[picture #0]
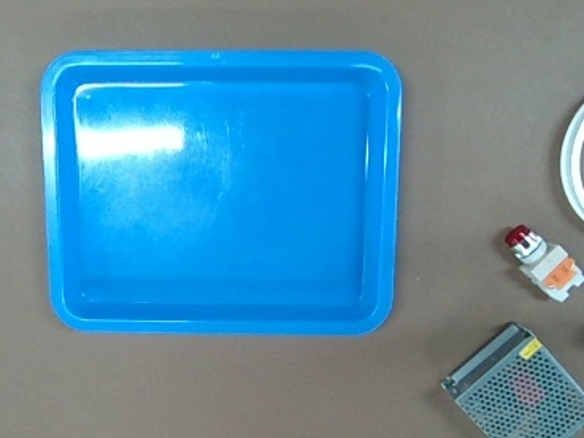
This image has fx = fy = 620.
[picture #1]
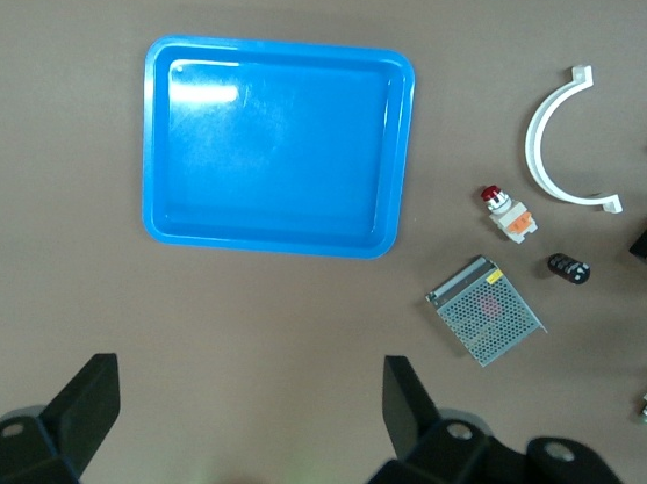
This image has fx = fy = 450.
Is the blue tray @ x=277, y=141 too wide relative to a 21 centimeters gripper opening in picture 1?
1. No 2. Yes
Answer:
2
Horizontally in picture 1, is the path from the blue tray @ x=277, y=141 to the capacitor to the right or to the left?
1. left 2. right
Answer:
2
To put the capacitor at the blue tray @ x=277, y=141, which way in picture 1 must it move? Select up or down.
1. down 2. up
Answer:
2
